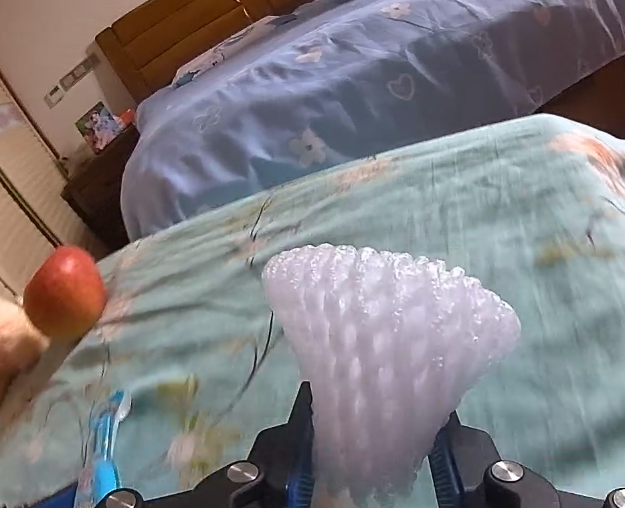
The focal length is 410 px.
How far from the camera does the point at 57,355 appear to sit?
14.37 inches

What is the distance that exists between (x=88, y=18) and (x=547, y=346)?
2.726 metres

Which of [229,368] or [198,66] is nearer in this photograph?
[229,368]

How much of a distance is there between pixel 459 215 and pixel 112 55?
2.456 metres

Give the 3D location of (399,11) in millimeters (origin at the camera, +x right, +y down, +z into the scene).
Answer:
(112, -355, 515)

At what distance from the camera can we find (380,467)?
3.06 inches

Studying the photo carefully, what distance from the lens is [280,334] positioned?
0.211 metres

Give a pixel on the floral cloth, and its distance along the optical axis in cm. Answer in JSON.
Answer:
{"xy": [561, 243], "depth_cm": 15.6}

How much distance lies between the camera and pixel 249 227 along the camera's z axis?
31.5 centimetres

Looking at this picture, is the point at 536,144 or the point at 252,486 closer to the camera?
the point at 252,486

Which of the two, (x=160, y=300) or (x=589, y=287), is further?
(x=160, y=300)

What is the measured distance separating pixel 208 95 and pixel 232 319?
405 millimetres

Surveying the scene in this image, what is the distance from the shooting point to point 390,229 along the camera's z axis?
0.224 metres

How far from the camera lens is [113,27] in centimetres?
193.0

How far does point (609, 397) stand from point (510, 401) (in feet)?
0.114

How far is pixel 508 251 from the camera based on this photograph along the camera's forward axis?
0.558 ft

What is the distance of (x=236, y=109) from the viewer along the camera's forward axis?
0.484 m

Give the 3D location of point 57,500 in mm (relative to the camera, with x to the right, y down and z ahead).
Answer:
(-140, 122, 157)
